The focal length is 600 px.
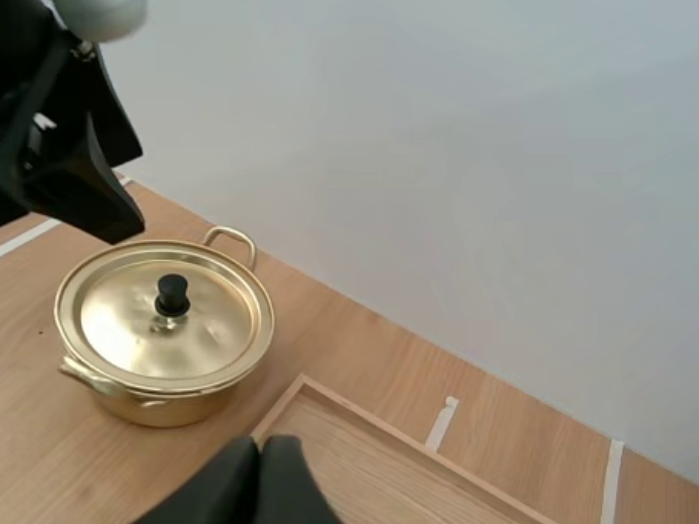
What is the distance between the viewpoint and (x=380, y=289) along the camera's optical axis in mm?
629

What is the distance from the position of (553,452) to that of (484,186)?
0.851 ft

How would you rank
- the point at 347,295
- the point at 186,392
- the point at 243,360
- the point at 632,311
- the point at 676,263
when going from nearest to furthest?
the point at 186,392, the point at 243,360, the point at 676,263, the point at 632,311, the point at 347,295

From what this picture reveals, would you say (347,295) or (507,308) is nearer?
(507,308)

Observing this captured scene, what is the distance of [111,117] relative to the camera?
0.990ft

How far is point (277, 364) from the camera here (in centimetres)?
55.2

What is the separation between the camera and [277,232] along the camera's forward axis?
654 mm

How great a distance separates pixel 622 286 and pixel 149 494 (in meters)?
0.416

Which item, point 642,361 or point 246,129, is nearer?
point 642,361

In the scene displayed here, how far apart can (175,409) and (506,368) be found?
0.335m

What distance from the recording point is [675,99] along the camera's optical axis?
426 mm

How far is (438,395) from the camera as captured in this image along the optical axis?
57.5 centimetres

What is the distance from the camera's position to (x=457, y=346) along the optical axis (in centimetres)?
62.1

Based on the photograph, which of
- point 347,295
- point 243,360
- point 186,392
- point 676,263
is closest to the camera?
point 186,392

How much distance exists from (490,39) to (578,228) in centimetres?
16.8

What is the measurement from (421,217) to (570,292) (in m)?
0.150

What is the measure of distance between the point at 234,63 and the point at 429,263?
0.266m

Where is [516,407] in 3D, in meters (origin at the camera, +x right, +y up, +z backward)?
(0.167, -0.146, -0.590)

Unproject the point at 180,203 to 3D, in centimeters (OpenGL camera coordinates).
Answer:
(-19.8, 6.8, -69.9)

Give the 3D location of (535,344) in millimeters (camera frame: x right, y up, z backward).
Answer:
(180, -81, -578)

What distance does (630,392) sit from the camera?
55.7 cm

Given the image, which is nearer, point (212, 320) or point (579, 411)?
point (212, 320)

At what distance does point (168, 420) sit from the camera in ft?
1.483
